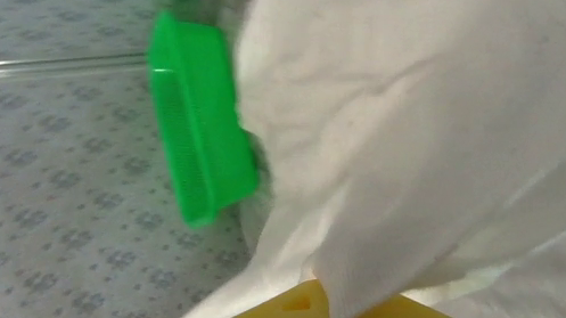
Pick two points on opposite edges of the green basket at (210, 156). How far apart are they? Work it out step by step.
True span ≈ 31.5 cm
Opposite edges: (177, 20), (222, 207)
Span in the image = √((222 - 177)² + (207 - 20)²) = 192 px
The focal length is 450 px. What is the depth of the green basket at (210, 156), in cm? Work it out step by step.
Depth = focal length · true span / span in the image = 450 · 31.5 / 192 = 73.8 cm
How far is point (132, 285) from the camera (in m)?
0.82
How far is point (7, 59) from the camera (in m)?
0.85
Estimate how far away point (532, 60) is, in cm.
28.9
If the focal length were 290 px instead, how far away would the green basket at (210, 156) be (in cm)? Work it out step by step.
Depth = focal length · true span / span in the image = 290 · 31.5 / 192 = 47.6 cm
